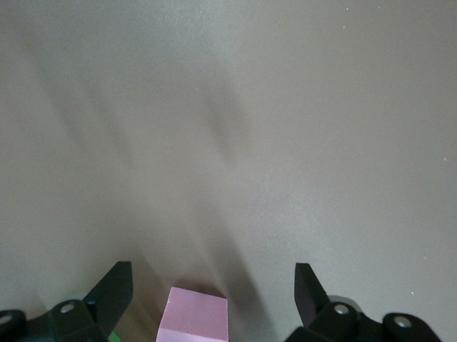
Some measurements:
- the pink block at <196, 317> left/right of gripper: left
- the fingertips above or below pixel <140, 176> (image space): below
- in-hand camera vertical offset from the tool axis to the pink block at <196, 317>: 8cm down
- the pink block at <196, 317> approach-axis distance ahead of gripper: 9cm
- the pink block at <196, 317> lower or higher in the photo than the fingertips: lower
